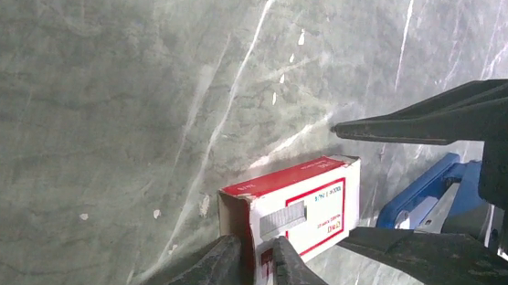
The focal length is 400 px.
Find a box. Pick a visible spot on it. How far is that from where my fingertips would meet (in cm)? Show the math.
Where the fingertips would meet: at (253, 243), depth ≈ 14.9 cm
Box: at (296, 204), depth ≈ 15.7 cm
Ahead = object depth − fingertip depth = 15.7 − 14.9 = 0.8 cm
Right of the fingertips ≈ 1.6 cm
Down from the fingertips ≈ -1.5 cm
Total distance = √(ahead² + right² + down²) = √(0.8² + 1.6² + (-1.5)²) = 2.3 cm
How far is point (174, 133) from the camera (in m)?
0.125
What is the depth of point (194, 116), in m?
0.129
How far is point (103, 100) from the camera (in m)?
0.105
